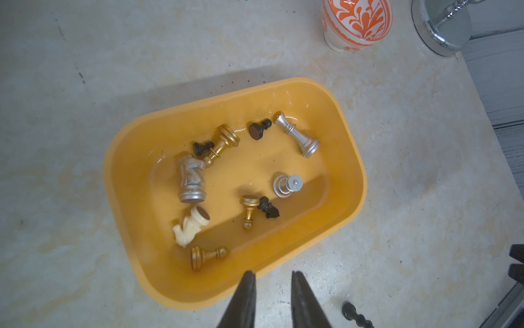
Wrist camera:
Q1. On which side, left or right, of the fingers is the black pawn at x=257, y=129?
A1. Left.

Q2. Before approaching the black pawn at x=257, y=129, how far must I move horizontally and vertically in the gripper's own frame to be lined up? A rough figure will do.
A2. 1 cm left; 3 cm up.

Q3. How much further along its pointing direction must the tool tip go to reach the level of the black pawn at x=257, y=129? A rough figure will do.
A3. Around 17 cm.

